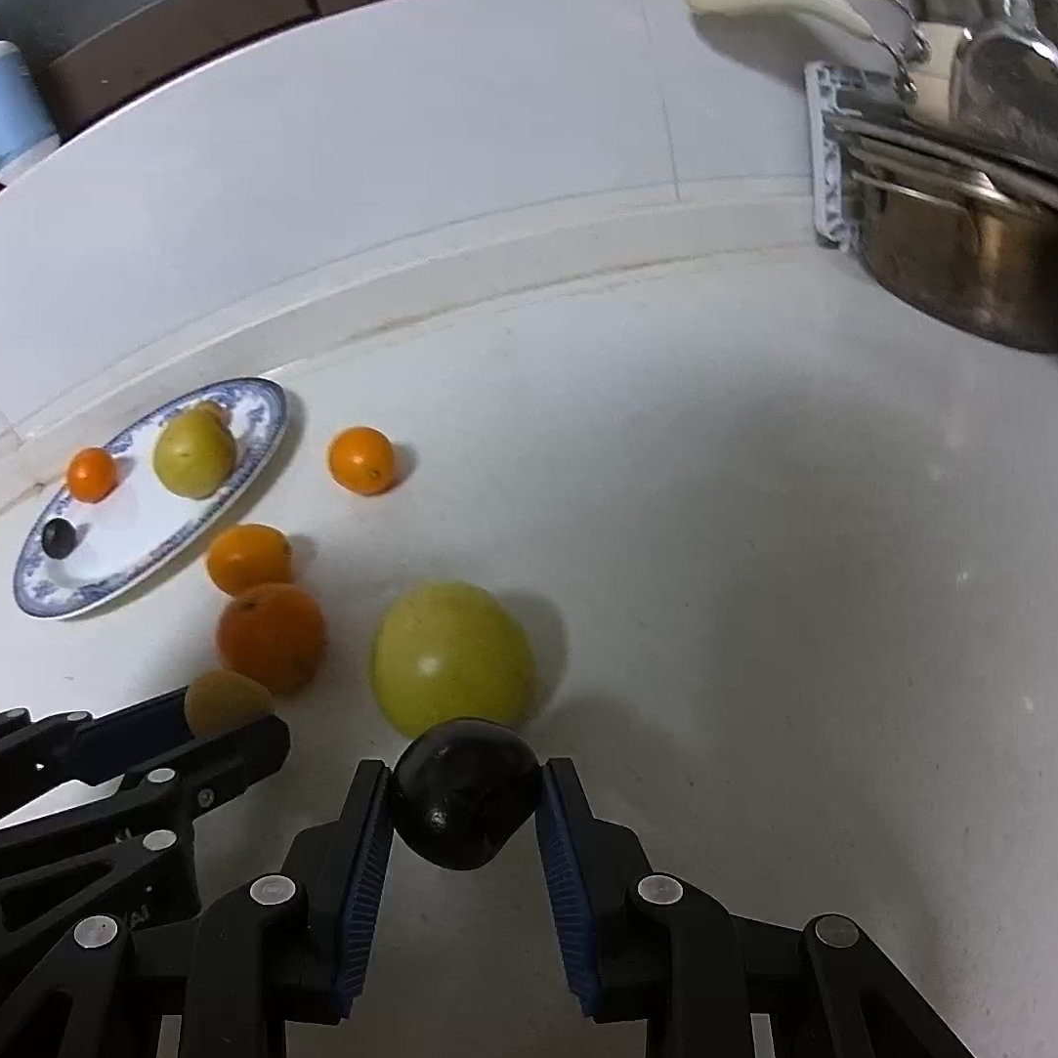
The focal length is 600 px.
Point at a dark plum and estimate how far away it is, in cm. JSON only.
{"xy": [466, 808], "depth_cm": 10.6}
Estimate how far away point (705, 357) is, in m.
0.29
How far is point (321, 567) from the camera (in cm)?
25.3
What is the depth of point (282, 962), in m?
0.07
